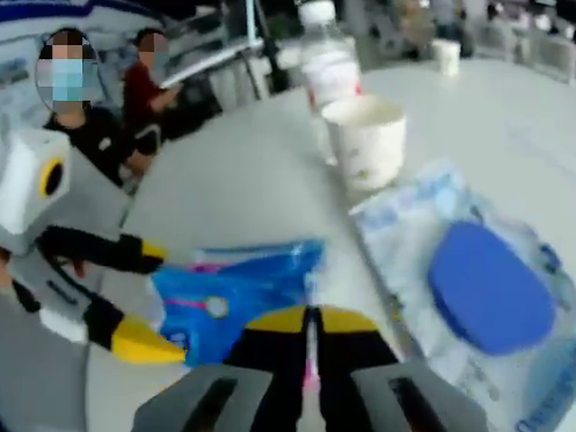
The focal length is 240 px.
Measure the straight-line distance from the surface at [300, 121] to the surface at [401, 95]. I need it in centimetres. approx 20.3 centimetres
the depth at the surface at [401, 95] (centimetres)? That's 38.8 centimetres.
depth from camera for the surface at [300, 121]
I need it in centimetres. About 39.2 centimetres.
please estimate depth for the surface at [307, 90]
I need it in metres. Roughly 0.218 metres from the viewpoint.
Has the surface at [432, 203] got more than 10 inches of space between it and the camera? No.
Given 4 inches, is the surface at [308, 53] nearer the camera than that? No.
